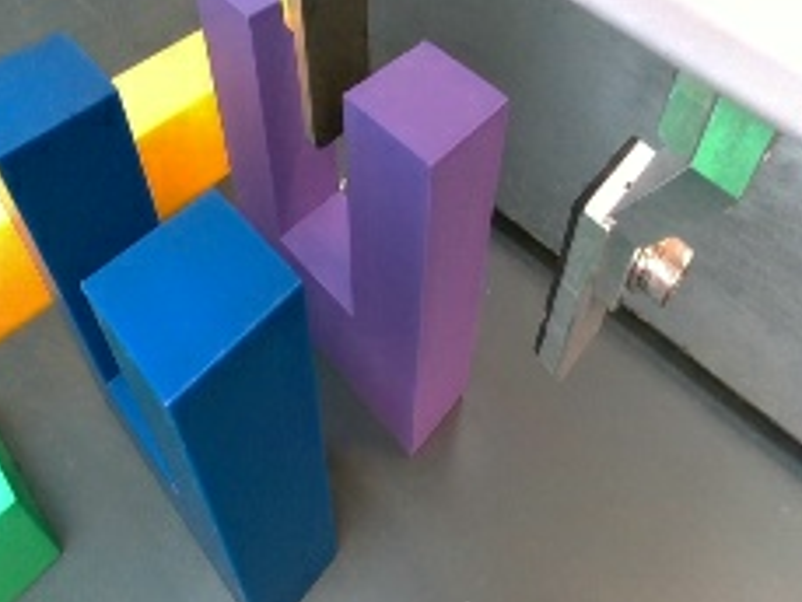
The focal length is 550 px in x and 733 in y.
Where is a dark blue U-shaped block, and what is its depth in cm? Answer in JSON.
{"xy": [204, 327], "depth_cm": 9.9}
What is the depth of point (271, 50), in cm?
16.6
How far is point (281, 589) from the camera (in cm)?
15.9
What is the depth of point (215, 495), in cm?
11.2
